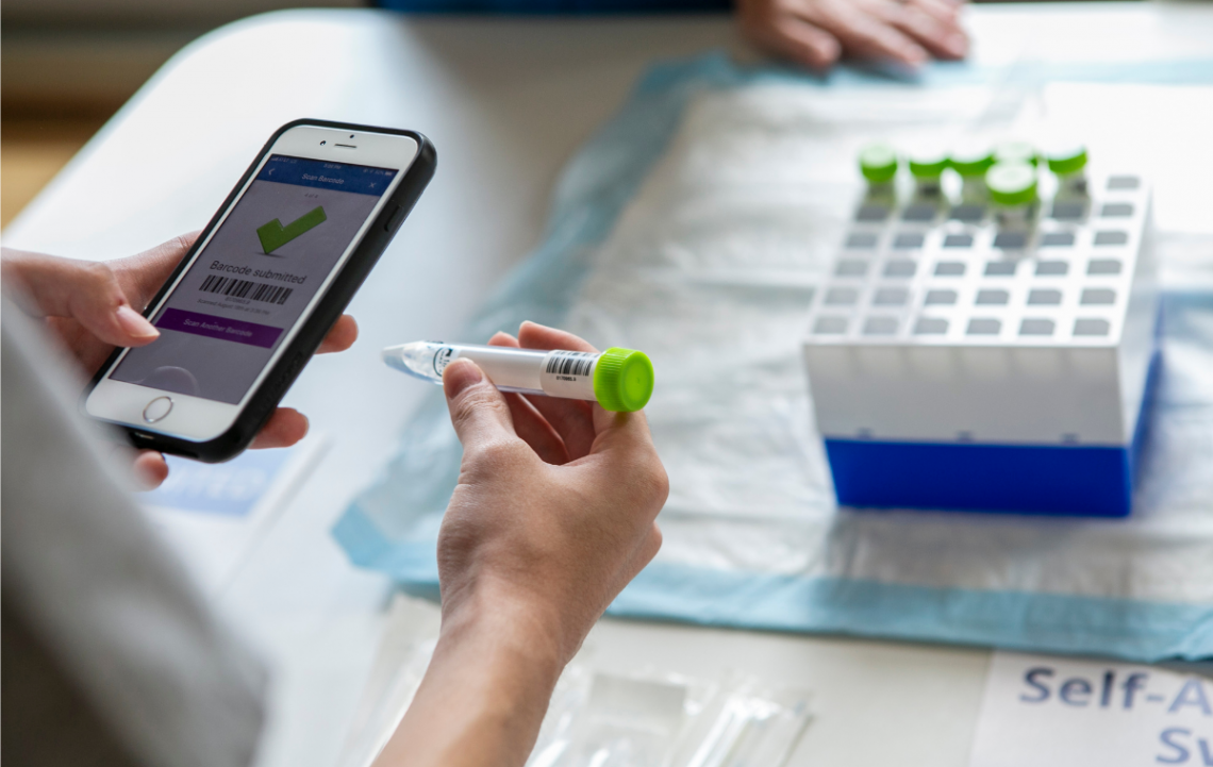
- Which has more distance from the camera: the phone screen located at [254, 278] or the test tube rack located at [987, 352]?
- Seen from the camera, of the test tube rack located at [987, 352] and the phone screen located at [254, 278] the further one is the test tube rack.
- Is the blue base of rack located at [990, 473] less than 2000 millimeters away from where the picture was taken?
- Yes
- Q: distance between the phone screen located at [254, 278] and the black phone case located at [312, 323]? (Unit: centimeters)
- Straight-line distance, the phone screen located at [254, 278] to the black phone case located at [312, 323]: 2.8 centimeters.
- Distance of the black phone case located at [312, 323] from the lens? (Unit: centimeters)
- In this image, the depth of the black phone case located at [312, 323] is roughly 57.7 centimeters.
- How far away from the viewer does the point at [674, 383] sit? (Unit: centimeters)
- The camera sees the point at [674, 383] at a depth of 92.7 centimeters.
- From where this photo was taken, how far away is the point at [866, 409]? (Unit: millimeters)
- The distance from the camera to the point at [866, 409] is 788 millimeters.
